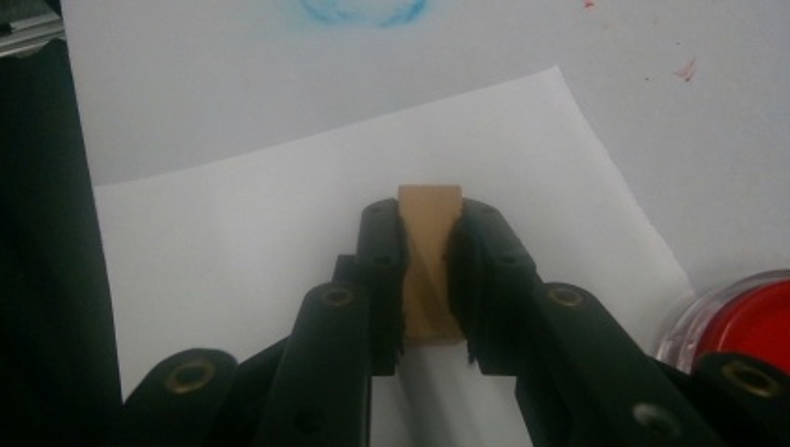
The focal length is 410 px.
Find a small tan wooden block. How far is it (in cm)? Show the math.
Position in the image: (431, 257)
Opposite edges: (430, 185), (430, 343)
Size in pixels = 343 - 185 = 158 px
Actual size: about 3.8 cm
Distance = focal length * actual size / size in pixels = 410 * 3.8 / 158 = 9.9 cm
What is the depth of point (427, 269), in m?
0.095
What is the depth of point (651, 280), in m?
0.112
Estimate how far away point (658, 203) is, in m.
0.121
